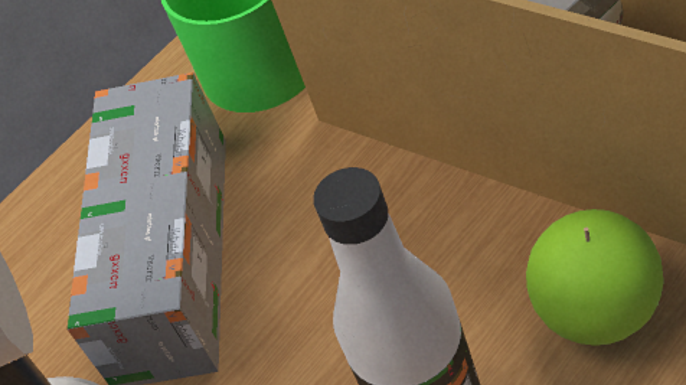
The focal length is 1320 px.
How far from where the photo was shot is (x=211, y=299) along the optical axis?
2.726 ft

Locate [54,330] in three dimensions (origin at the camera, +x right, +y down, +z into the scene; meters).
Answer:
(-0.188, 0.090, 0.871)

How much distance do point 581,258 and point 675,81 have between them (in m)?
0.11

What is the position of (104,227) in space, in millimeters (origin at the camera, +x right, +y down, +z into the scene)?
(-146, 21, 819)

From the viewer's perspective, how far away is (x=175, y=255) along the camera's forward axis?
2.593ft

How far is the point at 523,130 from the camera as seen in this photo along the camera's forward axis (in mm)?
796

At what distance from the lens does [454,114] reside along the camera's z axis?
82.6 centimetres

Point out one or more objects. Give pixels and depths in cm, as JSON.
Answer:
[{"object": "bottle", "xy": [404, 341], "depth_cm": 61.9}, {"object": "box", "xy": [150, 235], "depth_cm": 80.5}, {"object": "mug", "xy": [238, 45], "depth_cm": 90.3}]

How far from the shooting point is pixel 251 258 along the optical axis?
0.87 metres

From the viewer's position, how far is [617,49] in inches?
27.10

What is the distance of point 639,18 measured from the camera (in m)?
0.92

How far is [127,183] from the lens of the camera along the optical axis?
83.8 centimetres
